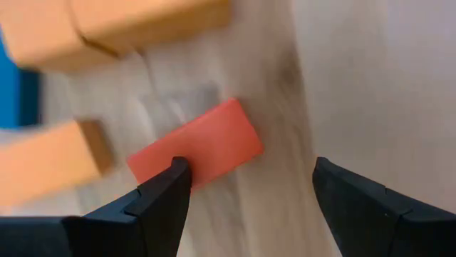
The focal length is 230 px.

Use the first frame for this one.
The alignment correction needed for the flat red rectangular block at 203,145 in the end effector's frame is 2.1 centimetres left and 1.5 centimetres up.
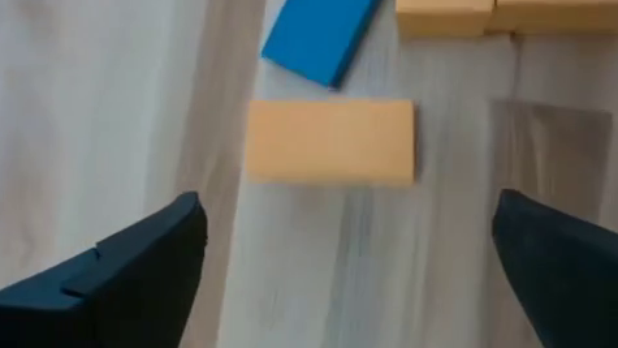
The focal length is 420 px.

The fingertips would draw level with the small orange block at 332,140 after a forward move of 3.3 centimetres.
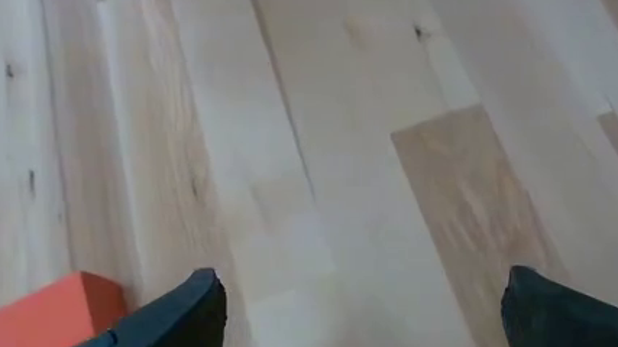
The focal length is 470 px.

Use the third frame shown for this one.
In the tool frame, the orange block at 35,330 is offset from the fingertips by 12.1 centimetres left, 5.0 centimetres down and 5.8 centimetres forward.
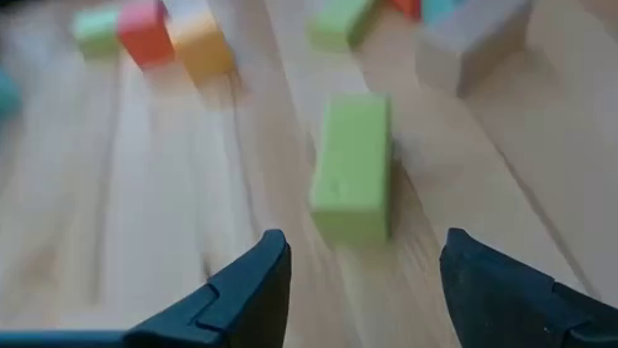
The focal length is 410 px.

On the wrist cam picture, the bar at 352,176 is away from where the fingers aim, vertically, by 0.1 centimetres up.
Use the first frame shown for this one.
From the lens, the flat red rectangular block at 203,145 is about 9.9 centimetres away.
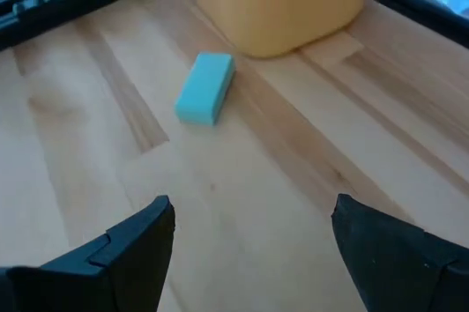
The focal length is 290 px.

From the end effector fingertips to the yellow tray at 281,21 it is 16.0 centimetres.
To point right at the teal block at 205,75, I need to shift 2.6 centimetres left and 4.3 centimetres up.
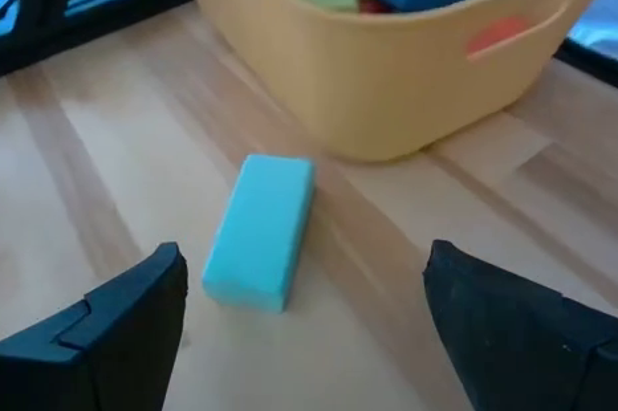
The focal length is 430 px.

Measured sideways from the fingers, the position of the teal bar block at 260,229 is 1.2 centimetres left.
